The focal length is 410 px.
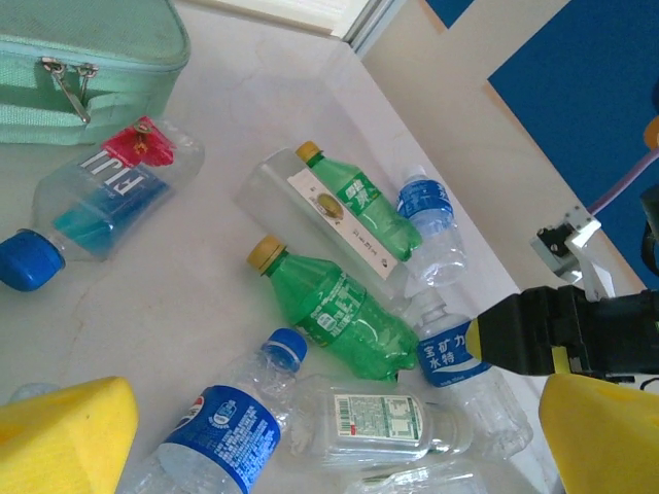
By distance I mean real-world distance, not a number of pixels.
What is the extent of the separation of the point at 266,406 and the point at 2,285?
175 millimetres

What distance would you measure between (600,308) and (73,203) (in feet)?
1.156

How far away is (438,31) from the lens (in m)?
0.682

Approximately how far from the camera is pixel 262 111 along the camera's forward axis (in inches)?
18.73

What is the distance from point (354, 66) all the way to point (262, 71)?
9.00 inches

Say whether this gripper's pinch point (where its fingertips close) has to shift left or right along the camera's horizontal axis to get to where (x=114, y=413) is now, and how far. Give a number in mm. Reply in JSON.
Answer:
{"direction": "left", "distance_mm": 48}

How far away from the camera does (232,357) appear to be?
0.988 feet

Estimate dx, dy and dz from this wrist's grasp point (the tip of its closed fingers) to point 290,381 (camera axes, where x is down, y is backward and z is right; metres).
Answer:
(0.052, -0.168, -0.027)

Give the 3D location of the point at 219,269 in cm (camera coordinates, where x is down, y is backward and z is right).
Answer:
(1.9, -33.4, -9.1)

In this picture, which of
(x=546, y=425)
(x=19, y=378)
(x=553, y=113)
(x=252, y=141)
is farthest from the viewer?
(x=553, y=113)

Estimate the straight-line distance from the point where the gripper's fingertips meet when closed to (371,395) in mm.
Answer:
203

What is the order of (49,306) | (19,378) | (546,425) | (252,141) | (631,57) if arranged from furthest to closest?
(631,57) > (252,141) > (49,306) > (19,378) > (546,425)

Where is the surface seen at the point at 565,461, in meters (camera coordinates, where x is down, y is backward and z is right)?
(0.046, -0.085, 0.050)

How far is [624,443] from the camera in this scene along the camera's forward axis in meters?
0.069

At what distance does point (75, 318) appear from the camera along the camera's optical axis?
10.05 inches

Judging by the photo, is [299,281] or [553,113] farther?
[553,113]

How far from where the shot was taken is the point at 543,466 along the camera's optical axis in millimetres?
436

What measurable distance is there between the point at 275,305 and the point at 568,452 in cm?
28.1

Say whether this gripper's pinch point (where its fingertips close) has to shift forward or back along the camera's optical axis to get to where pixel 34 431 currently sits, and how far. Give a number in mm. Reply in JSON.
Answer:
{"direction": "back", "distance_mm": 27}

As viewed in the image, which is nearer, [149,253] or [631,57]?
[149,253]

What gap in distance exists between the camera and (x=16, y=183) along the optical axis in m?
0.276

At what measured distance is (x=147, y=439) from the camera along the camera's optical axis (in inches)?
9.59

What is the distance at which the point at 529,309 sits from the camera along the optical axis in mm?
304

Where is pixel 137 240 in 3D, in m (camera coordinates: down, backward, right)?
(-0.005, -0.306, -0.146)

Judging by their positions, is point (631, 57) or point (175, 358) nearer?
point (175, 358)

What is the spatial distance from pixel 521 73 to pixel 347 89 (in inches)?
10.48

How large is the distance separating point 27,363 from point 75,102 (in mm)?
162
